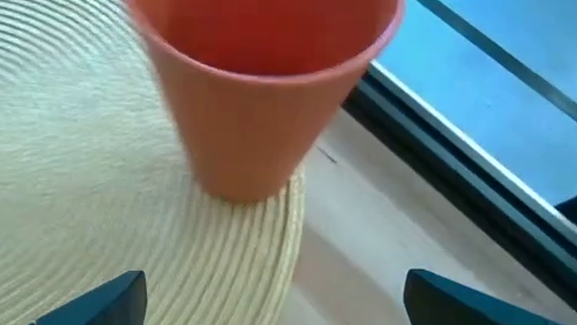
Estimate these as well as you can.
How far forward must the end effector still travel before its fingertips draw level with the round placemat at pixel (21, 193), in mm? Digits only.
84
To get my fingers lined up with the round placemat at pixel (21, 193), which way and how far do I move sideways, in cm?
left: 11.6
